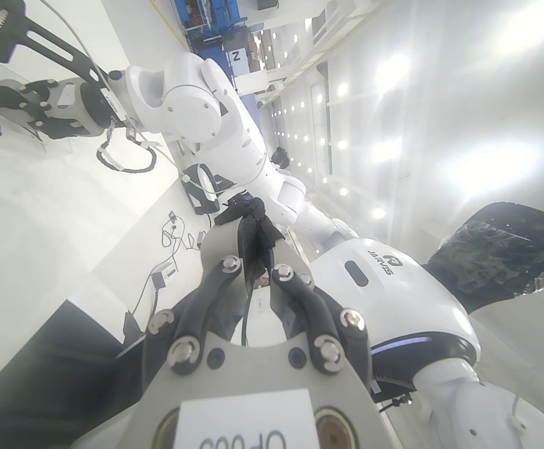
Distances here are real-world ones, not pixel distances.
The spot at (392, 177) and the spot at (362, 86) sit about 7.0 feet from each other.
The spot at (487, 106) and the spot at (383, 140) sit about 5.1 feet from each other.
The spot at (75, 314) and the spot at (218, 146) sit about 2.3 feet from each other.
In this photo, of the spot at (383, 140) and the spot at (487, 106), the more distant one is the spot at (383, 140).
